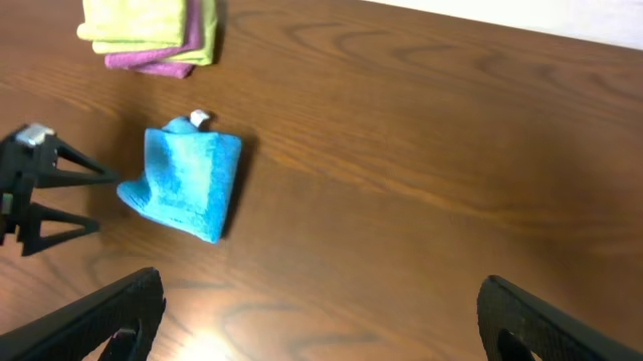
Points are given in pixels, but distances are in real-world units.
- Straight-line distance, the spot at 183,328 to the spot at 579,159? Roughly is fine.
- 583 millimetres.
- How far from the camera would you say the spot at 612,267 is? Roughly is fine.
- 402 millimetres.
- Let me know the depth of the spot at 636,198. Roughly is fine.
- 430 millimetres.
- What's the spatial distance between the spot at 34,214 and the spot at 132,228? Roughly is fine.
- 112 millimetres.
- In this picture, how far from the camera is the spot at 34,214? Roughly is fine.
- 381 millimetres.
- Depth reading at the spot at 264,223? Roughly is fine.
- 454 millimetres.
